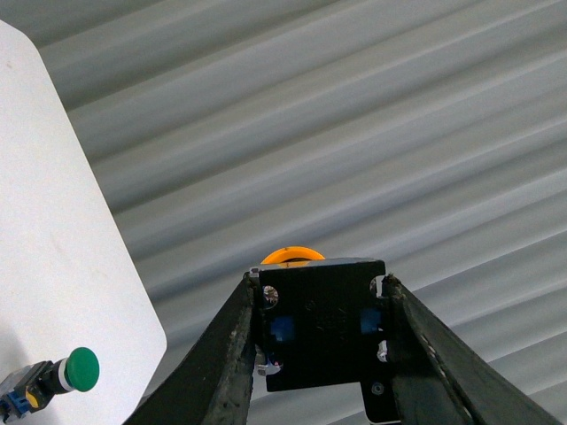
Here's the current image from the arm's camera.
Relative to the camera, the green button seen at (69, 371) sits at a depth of 30.8 cm.
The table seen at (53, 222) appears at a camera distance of 50.4 cm.
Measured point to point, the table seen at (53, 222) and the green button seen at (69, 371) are 27.4 cm apart.
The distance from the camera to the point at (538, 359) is 93.6 cm.
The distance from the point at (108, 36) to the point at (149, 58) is 9.8 cm.
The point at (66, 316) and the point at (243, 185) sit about 49.2 cm from each other.
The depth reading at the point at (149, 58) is 81.9 cm.
